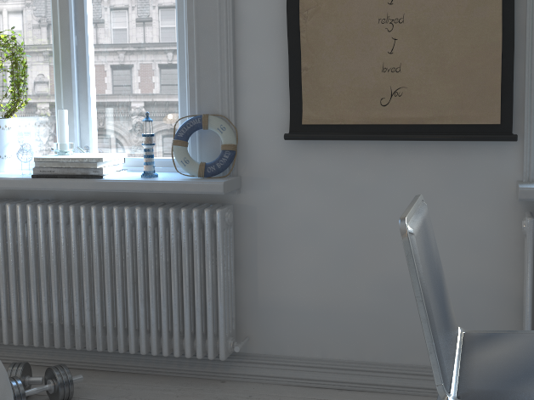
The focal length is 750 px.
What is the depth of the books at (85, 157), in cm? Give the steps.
Edge pixels: (34, 157), (124, 158)
Actual size ≈ 33.5 cm
Size in pixels = √((124 - 34)² + (158 - 157)²) = 90 px
Distance from the camera = focal length × actual size / size in pixels = 750 × 33.5 / 90 = 279.2 cm
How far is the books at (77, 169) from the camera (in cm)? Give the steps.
Edge pixels: (33, 168), (122, 167)
Actual size ≈ 33.1 cm
Size in pixels = √((122 - 33)² + (168 - 167)²) = 89 px
Distance from the camera = focal length × actual size / size in pixels = 750 × 33.1 / 89 = 278.9 cm
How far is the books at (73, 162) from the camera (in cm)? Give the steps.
Edge pixels: (33, 162), (124, 162)
Actual size ≈ 33.6 cm
Size in pixels = 124 - 33 = 91 px
Distance from the camera = focal length × actual size / size in pixels = 750 × 33.6 / 91 = 276.9 cm
